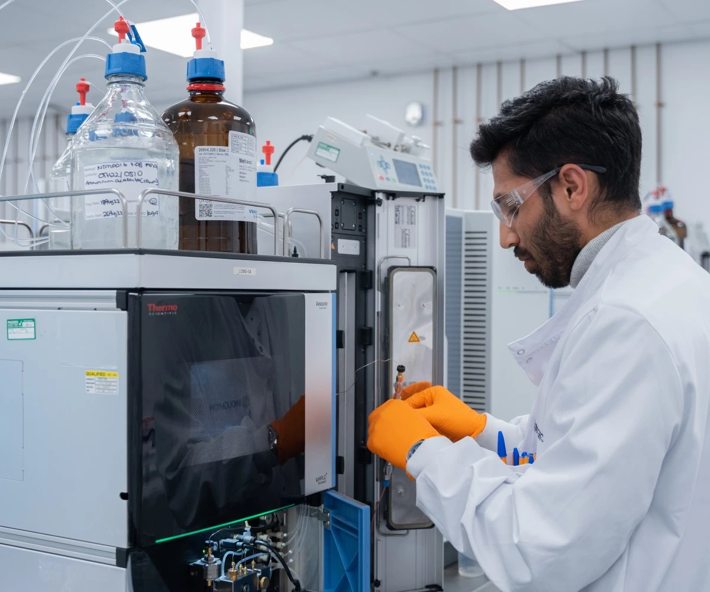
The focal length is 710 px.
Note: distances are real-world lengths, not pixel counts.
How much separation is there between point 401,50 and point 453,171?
2.76 ft

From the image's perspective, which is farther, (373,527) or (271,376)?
(373,527)

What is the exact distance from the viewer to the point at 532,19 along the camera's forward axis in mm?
3520

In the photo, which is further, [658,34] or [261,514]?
[658,34]

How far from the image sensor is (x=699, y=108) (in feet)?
12.6

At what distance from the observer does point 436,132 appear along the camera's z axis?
15.0ft

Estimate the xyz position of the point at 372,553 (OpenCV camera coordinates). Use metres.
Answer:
(0.04, 0.61, 1.67)

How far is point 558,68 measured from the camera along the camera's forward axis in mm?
4180

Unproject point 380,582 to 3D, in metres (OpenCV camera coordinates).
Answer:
(0.06, 0.68, 1.69)

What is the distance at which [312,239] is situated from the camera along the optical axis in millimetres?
1442

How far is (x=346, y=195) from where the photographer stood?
59.3 inches

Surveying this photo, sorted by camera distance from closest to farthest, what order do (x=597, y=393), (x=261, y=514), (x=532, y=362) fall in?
1. (x=597, y=393)
2. (x=261, y=514)
3. (x=532, y=362)

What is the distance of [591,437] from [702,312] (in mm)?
236

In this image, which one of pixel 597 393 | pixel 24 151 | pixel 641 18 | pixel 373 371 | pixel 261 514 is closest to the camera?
pixel 597 393

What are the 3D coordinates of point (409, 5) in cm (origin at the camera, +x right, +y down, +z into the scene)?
(26, -136, 331)

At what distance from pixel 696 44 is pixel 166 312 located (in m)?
3.91

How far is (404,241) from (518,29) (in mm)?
2523

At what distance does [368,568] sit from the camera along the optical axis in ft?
3.73

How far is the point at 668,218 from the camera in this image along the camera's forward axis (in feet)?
11.8

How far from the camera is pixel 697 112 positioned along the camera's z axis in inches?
152

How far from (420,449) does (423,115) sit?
380 centimetres

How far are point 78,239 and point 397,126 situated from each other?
3.90m

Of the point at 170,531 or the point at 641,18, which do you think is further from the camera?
the point at 641,18
